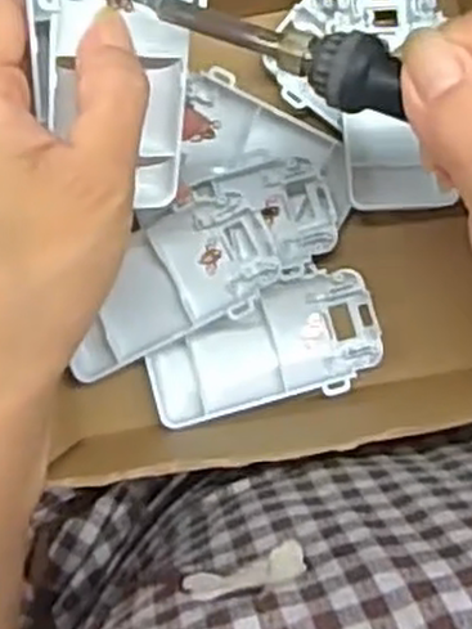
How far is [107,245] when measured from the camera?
0.288m

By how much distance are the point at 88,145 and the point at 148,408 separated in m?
0.149

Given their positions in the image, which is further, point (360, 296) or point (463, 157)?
point (360, 296)

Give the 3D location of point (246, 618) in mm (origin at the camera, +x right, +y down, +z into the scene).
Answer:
(3, 94, 312)

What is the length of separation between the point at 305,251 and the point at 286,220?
0.057ft

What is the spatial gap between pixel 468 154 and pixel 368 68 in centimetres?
4.0

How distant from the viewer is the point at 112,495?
1.729 feet

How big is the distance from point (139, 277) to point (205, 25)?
129 millimetres

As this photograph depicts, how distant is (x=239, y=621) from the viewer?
31.1 cm

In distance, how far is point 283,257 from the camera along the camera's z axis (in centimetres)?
39.0

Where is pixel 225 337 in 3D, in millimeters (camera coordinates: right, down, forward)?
(-4, 9, 408)

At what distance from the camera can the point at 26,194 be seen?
277 millimetres

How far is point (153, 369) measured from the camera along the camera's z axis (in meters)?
0.401

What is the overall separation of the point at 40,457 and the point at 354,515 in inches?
4.65

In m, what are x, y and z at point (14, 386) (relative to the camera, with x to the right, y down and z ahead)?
(-0.067, 0.021, 0.293)

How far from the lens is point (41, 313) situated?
28.6 centimetres

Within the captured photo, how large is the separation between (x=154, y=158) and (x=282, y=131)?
91 mm

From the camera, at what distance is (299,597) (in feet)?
1.046

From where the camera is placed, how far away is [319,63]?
0.262 meters
